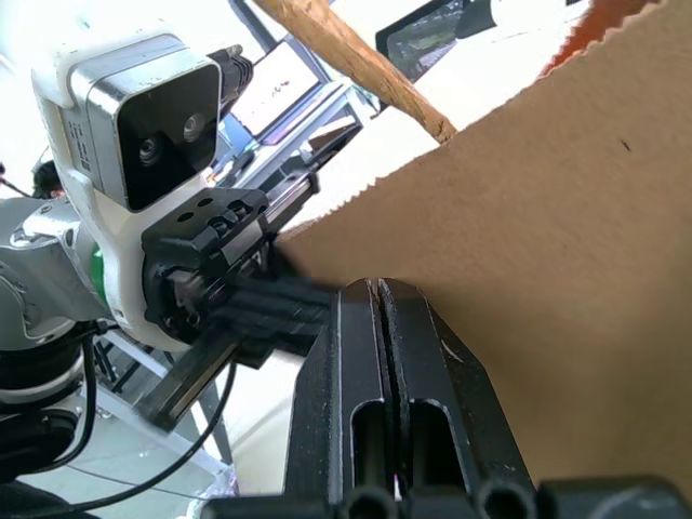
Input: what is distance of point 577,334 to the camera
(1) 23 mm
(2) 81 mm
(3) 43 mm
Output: (2) 81 mm
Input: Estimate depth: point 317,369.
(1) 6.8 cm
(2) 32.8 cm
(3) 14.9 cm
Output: (1) 6.8 cm
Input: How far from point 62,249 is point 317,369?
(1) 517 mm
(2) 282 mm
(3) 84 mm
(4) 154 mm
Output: (4) 154 mm
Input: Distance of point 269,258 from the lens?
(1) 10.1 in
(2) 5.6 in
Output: (2) 5.6 in
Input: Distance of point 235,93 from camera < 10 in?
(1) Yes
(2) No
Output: (1) Yes
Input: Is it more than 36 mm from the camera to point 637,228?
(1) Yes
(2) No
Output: (1) Yes
